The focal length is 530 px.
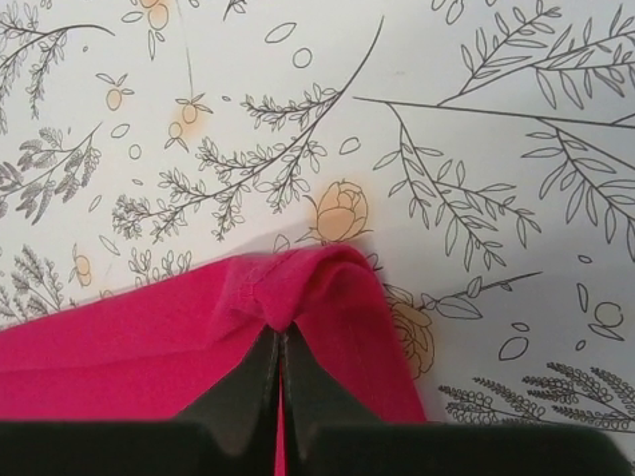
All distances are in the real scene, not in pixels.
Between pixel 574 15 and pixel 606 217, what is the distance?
0.046 m

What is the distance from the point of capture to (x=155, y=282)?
0.199m

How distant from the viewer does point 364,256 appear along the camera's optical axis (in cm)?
15.5

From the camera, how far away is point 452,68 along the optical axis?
5.39 inches

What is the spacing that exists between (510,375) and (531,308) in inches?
0.74

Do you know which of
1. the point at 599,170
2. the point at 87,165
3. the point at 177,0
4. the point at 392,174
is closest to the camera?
the point at 599,170

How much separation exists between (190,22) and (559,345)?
150mm

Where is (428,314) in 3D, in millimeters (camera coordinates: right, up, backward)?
(31, -21, -147)

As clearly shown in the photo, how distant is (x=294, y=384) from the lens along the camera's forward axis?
95 millimetres

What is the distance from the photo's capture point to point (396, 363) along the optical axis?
0.150 metres

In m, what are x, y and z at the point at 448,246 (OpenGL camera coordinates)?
(0.035, -0.002, -0.142)

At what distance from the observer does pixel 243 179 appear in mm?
173

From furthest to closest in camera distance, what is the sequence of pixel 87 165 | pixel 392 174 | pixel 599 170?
pixel 87 165 > pixel 392 174 > pixel 599 170

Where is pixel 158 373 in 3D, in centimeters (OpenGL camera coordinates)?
(-6.4, -5.5, -20.6)

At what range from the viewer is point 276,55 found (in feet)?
0.531

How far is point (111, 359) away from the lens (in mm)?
218

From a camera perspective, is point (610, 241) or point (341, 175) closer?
point (610, 241)

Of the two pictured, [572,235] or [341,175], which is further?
[341,175]

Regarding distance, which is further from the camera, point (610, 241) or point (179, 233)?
point (179, 233)

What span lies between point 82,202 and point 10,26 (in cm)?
8.9

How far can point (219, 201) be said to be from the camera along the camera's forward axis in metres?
0.180

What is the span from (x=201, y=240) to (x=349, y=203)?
6.0 centimetres
